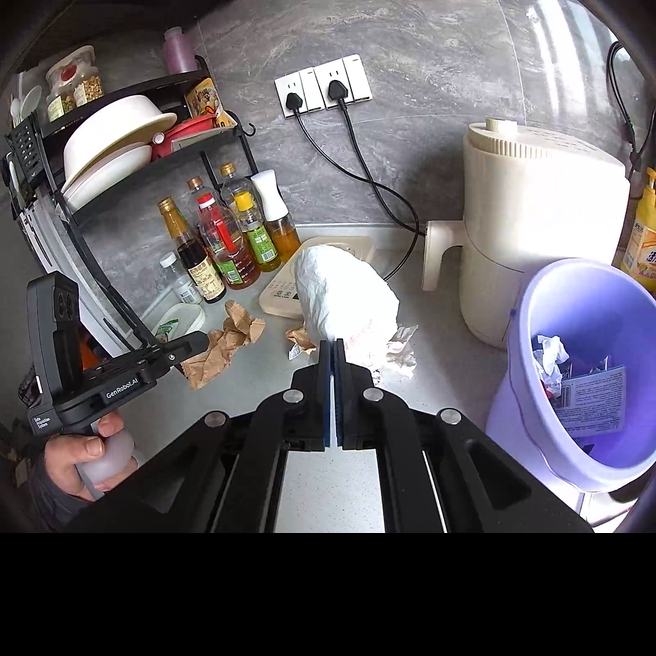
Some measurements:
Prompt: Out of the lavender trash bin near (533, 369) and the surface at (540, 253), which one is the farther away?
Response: surface at (540, 253)

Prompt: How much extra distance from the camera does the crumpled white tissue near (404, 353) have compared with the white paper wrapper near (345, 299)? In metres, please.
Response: 0.170

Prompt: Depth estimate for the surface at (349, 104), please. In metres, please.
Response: 0.362

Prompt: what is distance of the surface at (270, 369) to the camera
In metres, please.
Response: 0.353

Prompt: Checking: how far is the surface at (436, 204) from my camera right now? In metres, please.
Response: 0.424

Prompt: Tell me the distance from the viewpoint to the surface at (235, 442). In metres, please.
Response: 0.062

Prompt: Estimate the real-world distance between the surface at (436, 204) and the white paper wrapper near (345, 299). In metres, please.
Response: 0.373

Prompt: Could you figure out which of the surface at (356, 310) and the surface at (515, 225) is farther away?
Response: surface at (515, 225)

